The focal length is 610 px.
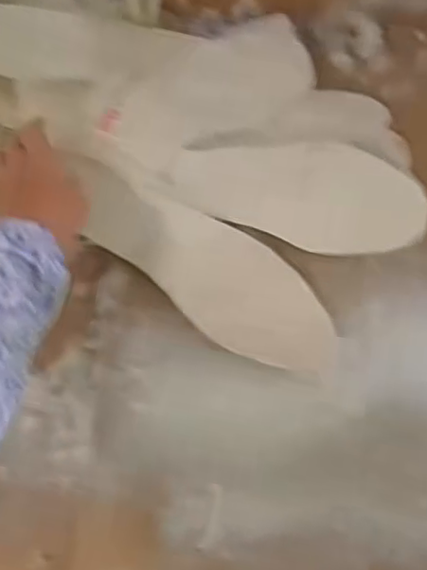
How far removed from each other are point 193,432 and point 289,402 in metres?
0.080

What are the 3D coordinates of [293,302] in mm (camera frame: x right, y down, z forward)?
(69, 15, 527)

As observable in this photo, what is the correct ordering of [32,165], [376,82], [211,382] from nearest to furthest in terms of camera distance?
1. [32,165]
2. [211,382]
3. [376,82]

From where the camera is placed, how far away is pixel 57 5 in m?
0.623

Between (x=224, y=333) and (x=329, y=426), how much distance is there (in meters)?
0.113

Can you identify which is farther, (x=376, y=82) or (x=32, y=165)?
(x=376, y=82)

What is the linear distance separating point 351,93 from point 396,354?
25.6 cm

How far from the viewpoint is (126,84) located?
52.5 centimetres

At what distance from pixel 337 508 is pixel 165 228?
26.0cm

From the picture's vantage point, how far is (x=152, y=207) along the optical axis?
1.668ft

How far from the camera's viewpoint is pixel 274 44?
22.72 inches

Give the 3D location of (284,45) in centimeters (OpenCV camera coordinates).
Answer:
(6.9, -23.2, 58.3)

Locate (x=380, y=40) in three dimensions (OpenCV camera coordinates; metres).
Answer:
(0.177, -0.261, 0.641)

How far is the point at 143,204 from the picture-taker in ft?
1.655

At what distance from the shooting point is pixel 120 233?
500 mm

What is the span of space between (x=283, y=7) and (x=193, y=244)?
0.292m

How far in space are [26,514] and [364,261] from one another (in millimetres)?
358

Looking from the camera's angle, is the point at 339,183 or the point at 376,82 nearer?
the point at 339,183

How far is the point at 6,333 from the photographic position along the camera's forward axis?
358 millimetres

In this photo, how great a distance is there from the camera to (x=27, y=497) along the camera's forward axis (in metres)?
0.504

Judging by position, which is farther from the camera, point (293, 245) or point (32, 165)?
point (293, 245)

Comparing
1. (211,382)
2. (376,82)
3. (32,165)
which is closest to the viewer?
(32,165)

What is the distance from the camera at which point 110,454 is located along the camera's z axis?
18.83 inches
